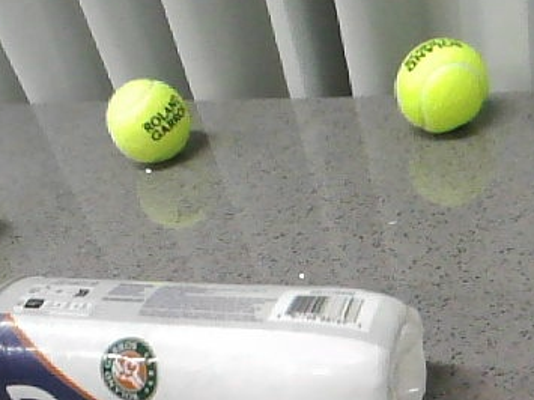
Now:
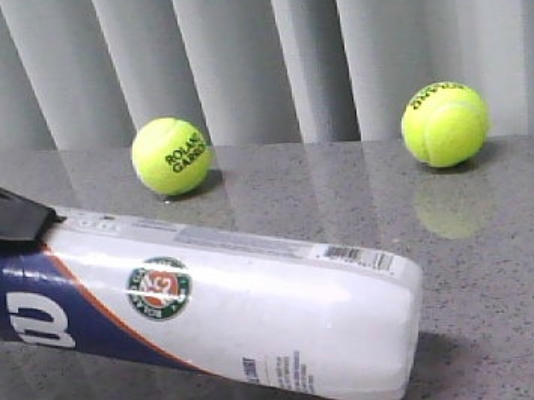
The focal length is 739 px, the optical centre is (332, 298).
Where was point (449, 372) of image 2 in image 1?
[453, 384]
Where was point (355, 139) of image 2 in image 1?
[346, 93]
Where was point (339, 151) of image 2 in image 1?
[328, 109]
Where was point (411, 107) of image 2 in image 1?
[405, 68]
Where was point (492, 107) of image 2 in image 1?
[492, 62]
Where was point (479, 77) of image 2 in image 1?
[477, 28]
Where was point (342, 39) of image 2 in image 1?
out of view
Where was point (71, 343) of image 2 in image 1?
moved
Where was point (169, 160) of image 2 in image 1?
[147, 127]
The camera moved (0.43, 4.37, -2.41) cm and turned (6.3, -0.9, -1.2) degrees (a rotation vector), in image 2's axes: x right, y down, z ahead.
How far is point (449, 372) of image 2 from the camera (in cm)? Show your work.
Match in image 1: (453, 384)
Lens distortion: small
Without the rotation = (453, 384) rotated by (-6.3, 0.9, 1.2) degrees = (465, 471)
Parallax in y = 471 - 372 = 99 px
Pixels from centre = 471 - 298 = 173 px
Depth = (focal length * move down - pixels from centre * move ahead) / parallax = (739 * 4.37 - 173 * (-2.41)) / 99 = (3229.43 - (-416.93)) / 99 = 3646.36 / 99 = 36.8 cm
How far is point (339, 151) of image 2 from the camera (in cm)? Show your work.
Match in image 1: (328, 109)
Lens distortion: small
Without the rotation = (328, 109) rotated by (-6.3, 0.9, 1.2) degrees = (343, 194)
Parallax in y = 194 - 151 = 43 px
Pixels from centre = 194 - 298 = -104 px
Depth = (focal length * move down - pixels from centre * move ahead) / parallax = (739 * 4.37 - (-104) * (-2.41)) / 43 = (3229.43 - 250.64) / 43 = 2978.79 / 43 = 69.3 cm
